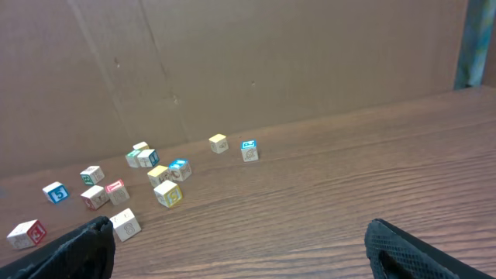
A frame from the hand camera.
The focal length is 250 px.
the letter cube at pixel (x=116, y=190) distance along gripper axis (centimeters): 29.8
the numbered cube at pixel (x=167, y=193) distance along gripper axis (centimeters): 26.1
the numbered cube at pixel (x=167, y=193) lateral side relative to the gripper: left
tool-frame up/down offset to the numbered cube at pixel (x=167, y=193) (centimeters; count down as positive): 17.9
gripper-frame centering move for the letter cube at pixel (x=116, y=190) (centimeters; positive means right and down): (-23.5, 20.1)
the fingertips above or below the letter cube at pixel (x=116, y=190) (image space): below
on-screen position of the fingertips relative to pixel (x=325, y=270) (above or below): above
